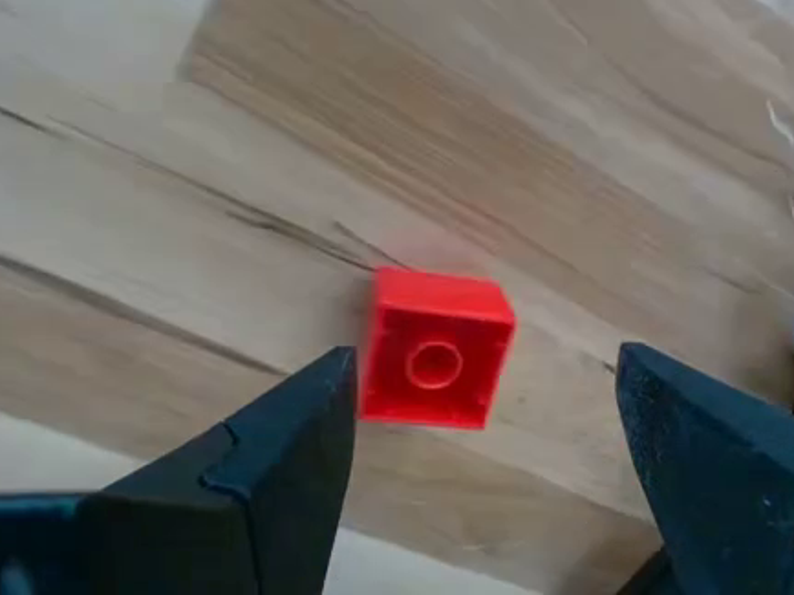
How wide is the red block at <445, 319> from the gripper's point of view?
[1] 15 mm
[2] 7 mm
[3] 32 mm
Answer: 3
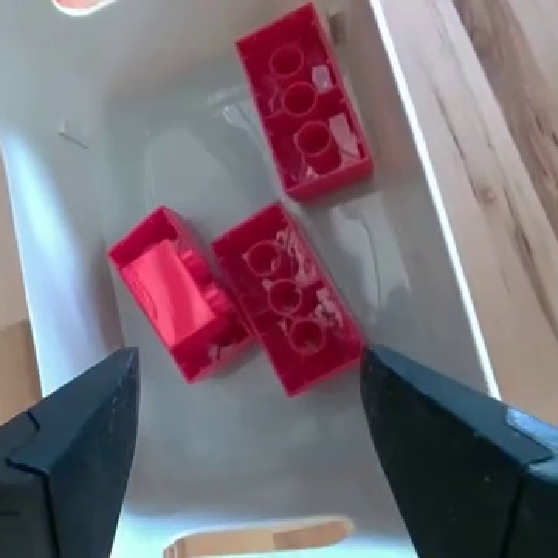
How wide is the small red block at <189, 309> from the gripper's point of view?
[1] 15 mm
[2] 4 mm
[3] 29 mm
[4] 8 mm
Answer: 3
